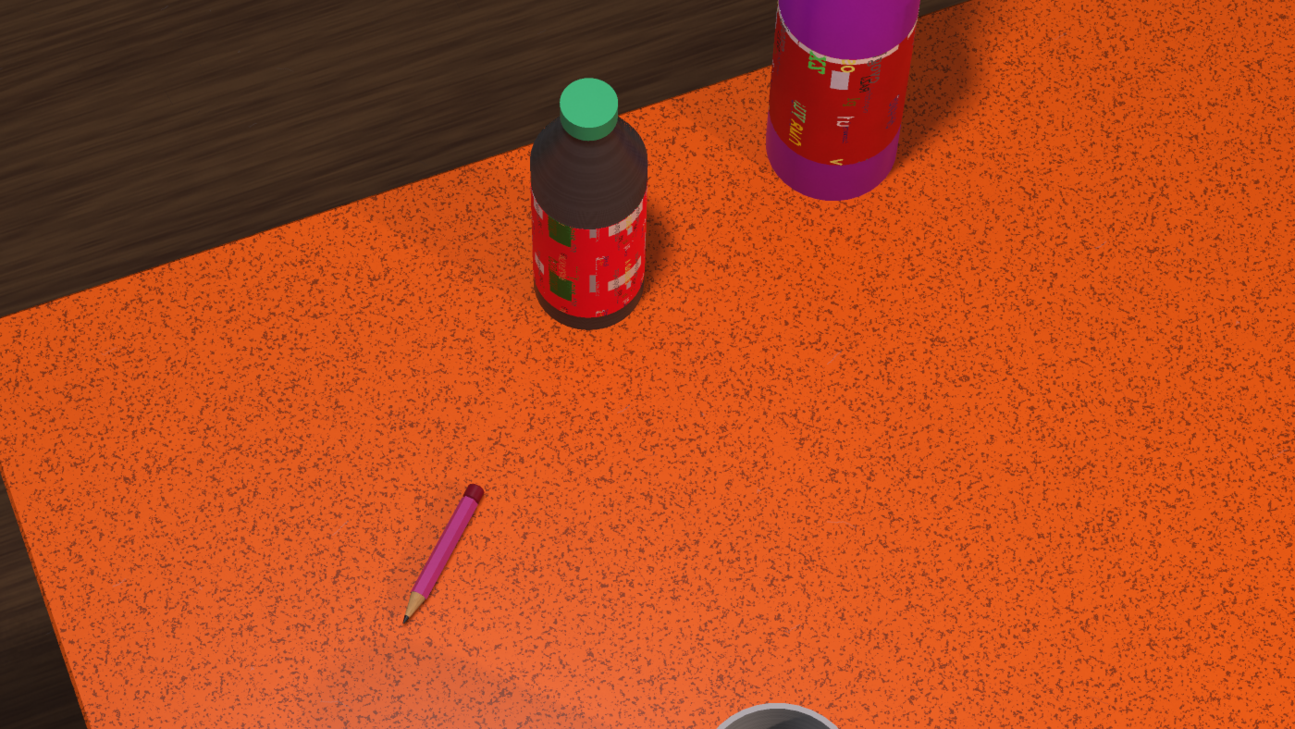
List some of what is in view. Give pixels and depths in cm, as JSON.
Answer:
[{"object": "bottle", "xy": [588, 210], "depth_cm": 180.2}]

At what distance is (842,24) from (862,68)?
0.045 m

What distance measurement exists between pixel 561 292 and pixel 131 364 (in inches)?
9.58

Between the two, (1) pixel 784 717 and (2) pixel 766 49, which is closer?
(1) pixel 784 717

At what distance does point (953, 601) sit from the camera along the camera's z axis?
1.848 meters

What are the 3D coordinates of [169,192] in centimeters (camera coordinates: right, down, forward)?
(-39.0, -14.0, 280.0)

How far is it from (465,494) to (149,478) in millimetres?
174

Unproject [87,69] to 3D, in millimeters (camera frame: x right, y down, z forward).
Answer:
(-466, -245, 2853)

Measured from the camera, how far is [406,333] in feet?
6.291

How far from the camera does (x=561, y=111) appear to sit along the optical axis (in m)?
1.762

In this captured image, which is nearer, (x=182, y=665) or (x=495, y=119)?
(x=182, y=665)

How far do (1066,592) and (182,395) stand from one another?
0.497 m

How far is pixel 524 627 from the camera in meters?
1.837

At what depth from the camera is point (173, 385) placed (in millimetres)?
1900

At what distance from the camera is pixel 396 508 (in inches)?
73.54

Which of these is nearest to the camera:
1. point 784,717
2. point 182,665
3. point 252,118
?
point 784,717

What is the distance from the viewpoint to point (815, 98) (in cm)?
186.9

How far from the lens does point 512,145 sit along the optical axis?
111.23 inches
